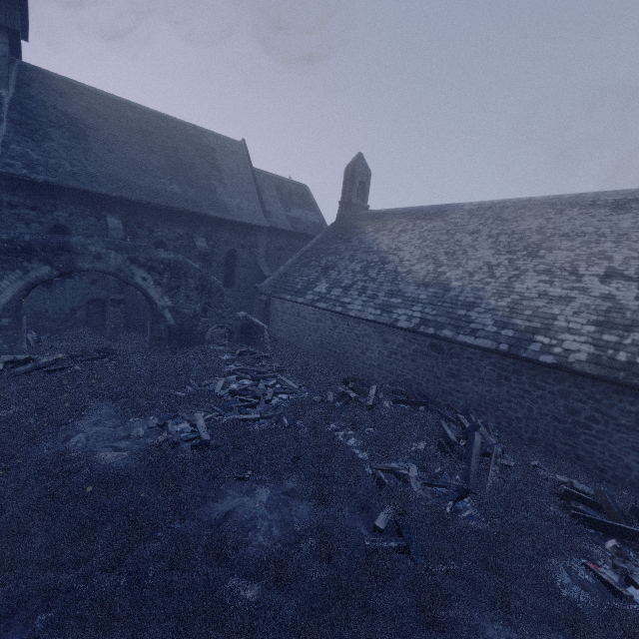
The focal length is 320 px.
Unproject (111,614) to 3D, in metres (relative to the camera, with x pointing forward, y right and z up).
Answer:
(3.76, -2.45, -3.47)

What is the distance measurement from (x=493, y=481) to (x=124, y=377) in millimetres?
11194

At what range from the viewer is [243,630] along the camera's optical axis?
400 centimetres

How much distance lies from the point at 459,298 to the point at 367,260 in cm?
632

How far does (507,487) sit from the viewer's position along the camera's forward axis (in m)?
7.16

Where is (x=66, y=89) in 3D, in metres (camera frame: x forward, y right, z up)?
(16.97, -13.44, 12.22)

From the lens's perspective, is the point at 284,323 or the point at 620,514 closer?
the point at 620,514

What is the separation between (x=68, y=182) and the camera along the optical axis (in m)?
14.6

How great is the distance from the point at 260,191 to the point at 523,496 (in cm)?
2201

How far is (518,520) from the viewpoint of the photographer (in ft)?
20.0

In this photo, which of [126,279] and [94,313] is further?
[94,313]

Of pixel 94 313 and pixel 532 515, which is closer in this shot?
pixel 532 515

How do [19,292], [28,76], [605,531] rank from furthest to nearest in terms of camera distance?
[28,76] → [19,292] → [605,531]

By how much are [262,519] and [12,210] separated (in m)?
16.9

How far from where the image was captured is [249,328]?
55.5 ft

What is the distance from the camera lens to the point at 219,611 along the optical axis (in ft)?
13.1

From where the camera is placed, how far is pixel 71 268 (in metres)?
12.3

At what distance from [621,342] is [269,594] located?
10.0 meters

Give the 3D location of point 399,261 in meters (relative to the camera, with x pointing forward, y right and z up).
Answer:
(15.89, 4.00, 2.91)

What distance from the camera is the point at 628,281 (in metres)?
9.62

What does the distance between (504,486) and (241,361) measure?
10.9 metres

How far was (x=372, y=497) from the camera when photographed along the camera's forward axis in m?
6.85

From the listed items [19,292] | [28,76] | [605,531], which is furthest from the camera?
[28,76]
